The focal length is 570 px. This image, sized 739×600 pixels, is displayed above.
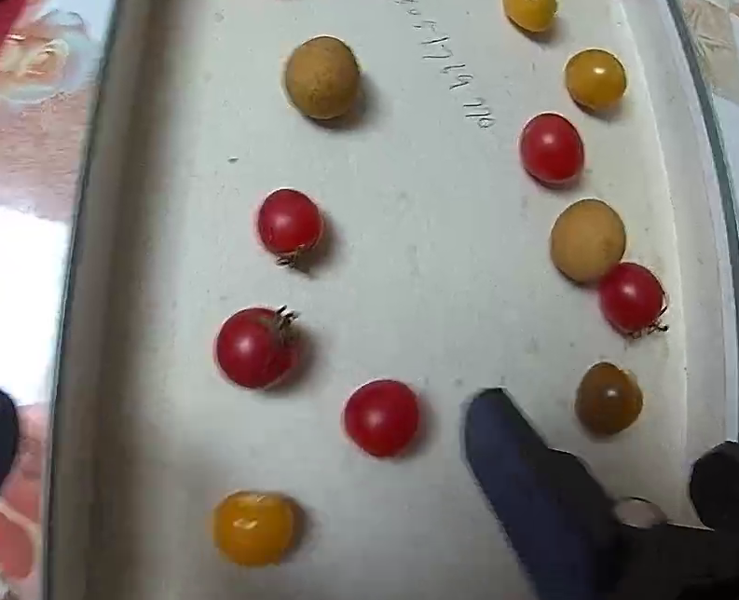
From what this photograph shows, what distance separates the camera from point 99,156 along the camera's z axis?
14.2 cm

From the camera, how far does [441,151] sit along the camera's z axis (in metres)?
0.187

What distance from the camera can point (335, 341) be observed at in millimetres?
170

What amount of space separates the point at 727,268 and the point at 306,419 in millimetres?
150

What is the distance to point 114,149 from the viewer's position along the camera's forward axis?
0.155 meters

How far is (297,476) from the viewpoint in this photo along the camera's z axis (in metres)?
0.162

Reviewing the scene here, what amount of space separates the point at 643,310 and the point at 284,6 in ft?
0.533

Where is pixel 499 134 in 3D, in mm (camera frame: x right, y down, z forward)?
(47, -56, 192)

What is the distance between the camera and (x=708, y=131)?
0.179 meters

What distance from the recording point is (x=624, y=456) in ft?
0.596

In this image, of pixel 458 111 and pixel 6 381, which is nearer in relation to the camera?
pixel 6 381

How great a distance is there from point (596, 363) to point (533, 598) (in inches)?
3.11

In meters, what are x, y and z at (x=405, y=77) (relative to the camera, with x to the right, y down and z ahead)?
(0.015, -0.076, 0.190)

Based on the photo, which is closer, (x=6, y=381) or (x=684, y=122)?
(x=6, y=381)

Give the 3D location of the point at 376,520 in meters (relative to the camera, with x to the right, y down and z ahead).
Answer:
(0.004, 0.066, 0.164)

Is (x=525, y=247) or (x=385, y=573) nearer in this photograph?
(x=385, y=573)

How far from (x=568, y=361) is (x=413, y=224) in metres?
0.069

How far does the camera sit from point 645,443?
0.184m

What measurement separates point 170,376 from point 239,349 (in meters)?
0.030

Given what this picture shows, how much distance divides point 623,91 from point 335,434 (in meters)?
0.158

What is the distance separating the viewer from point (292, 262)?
171 mm
